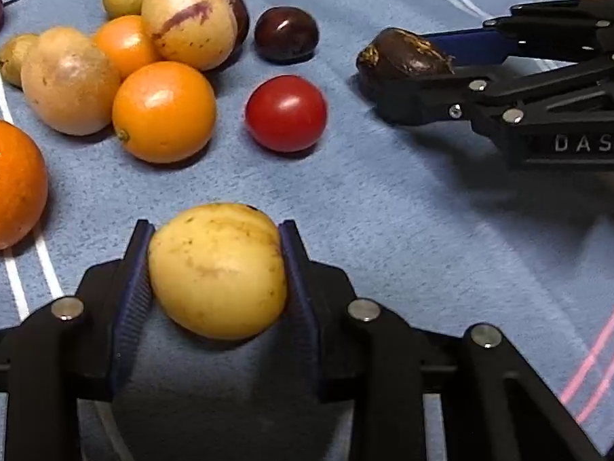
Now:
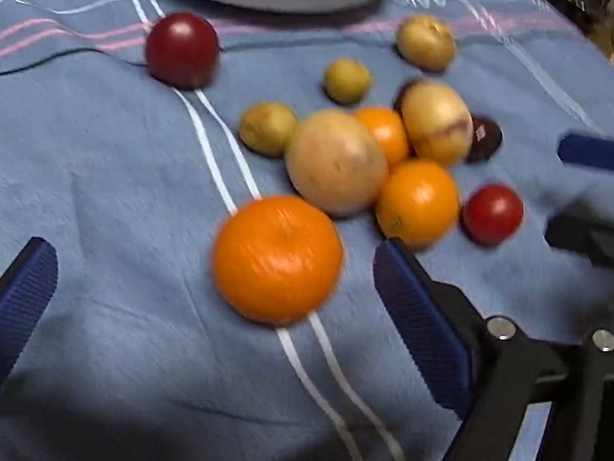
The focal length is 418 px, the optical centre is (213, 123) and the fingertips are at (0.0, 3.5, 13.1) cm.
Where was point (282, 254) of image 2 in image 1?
out of view
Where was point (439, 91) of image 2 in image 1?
out of view
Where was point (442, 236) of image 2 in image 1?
[210, 147]
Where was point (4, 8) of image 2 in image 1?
out of view
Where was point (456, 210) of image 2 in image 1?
[216, 113]
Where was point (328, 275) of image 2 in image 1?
[14, 192]
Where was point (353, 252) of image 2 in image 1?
[96, 174]
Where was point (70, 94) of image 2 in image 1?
out of view
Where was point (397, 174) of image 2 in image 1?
[126, 81]
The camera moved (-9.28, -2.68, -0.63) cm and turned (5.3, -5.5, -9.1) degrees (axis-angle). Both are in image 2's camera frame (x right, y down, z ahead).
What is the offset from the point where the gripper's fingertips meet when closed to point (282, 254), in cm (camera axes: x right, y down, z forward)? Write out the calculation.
In image 1: out of view, so can't triangulate
Depth by eye ≈ 12.3 cm
Right of the camera ≈ 2.1 cm
Down from the camera ≈ 4.0 cm
From the fingertips = (right, down, depth) − fingertips = (2.1, 4.0, 12.3) − (0.0, 3.5, 13.1) = (2.1, 0.5, -0.8) cm
Is that point where the fingertips would close? maybe
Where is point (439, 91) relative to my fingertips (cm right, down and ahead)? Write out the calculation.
In image 1: out of view, so can't triangulate
Depth by eye ≈ 16.6 cm
Right of the camera ≈ 10.0 cm
Down from the camera ≈ -1.4 cm
From the fingertips = (right, down, depth) − fingertips = (10.0, -1.4, 16.6) − (0.0, 3.5, 13.1) = (10.0, -4.9, 3.5) cm
Is that point where the fingertips would close? no
